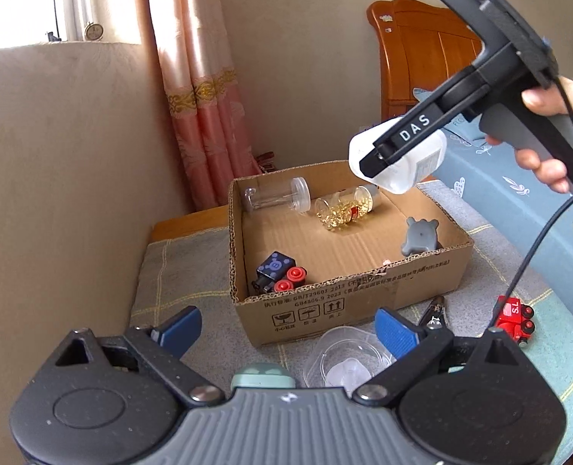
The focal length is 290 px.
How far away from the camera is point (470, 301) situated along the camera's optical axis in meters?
0.288

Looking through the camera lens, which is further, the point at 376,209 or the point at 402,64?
the point at 402,64

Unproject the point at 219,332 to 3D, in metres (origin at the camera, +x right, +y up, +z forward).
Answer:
(-0.075, -0.110, 0.296)

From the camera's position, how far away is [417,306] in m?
0.296

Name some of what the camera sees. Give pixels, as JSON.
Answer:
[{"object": "window", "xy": [21, 14]}]

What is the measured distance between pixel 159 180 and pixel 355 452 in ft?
2.129

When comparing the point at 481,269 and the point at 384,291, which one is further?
the point at 481,269

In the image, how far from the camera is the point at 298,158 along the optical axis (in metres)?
1.514

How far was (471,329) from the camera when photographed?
0.258 meters

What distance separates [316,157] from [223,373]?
55.43 inches

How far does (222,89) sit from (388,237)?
648 mm

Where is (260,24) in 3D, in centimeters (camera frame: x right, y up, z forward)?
(-12.4, 97.7, 107.1)

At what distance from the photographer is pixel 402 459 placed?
0.034m

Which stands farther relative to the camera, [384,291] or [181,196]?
[181,196]

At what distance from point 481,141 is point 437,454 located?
4.207 ft

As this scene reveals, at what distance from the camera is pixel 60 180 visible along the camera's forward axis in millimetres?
232

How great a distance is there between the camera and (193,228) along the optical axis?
0.475 meters

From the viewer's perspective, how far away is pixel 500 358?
0.223 ft
